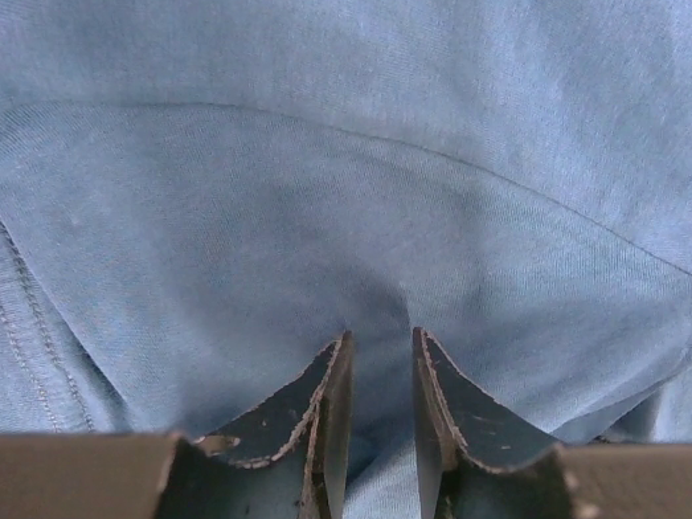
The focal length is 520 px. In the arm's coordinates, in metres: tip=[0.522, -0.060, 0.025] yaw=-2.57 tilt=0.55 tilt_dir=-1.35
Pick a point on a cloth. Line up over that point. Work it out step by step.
Cloth: pixel (229, 160)
Spot straight below the gripper: (375, 331)
Error right in the image ≈ -0.036 m
Error up in the image ≈ 0.053 m
Image right, in the arm's axes = (cos(yaw), sin(yaw)) = (cos(-2.57), sin(-2.57)) = (-0.841, -0.541)
Image up, in the arm's axes = (-sin(yaw), cos(yaw)) = (0.541, -0.841)
Move = error right · image right + error up · image up = -0.036 · (-0.841, -0.541) + 0.053 · (0.541, -0.841) = (0.059, -0.025) m
New position = tip + move = (0.522, -0.060) + (0.059, -0.025) = (0.581, -0.085) m
Distance to move = √(0.059² + (-0.025)²) = 0.064 m
Already lined up (within 0.02 m)? 0.064 ≥ 0.02, so no
